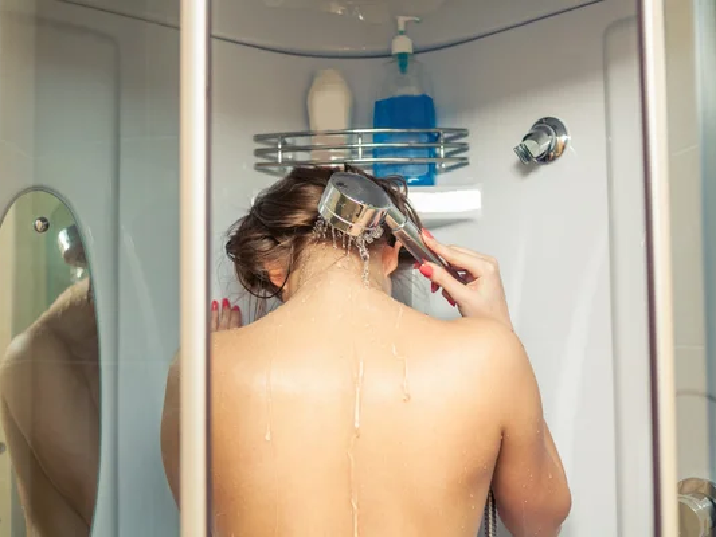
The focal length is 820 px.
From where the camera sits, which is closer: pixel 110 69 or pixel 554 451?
pixel 110 69

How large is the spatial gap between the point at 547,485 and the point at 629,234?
15.1 inches

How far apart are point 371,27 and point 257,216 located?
1.21 ft

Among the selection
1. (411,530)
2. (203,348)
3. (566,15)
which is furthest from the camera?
(566,15)

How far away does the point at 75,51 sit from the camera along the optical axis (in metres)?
1.02

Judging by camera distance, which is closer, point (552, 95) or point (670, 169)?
point (670, 169)

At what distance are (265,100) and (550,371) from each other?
616mm

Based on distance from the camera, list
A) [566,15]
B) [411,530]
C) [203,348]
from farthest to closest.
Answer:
[566,15] > [411,530] > [203,348]

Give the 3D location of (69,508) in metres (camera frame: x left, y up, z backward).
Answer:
(0.36, -0.30, -1.02)

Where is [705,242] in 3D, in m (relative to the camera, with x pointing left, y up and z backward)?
(-0.43, 0.03, -1.02)

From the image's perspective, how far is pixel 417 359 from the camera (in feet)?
3.50

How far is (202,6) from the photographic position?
0.89 metres

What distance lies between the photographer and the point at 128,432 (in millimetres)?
973

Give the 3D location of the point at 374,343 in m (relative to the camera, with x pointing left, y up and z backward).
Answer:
(-0.02, -0.10, -1.08)

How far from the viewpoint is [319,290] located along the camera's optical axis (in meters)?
1.13

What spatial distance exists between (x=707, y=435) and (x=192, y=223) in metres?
0.67

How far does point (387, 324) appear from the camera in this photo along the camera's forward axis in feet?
3.63

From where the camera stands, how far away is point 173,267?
90 centimetres

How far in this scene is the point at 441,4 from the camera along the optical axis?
1296 mm

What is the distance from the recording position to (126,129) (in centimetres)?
98

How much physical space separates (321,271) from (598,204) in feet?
1.44

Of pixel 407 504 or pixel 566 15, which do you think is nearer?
pixel 407 504

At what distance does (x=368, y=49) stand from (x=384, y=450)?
64 centimetres
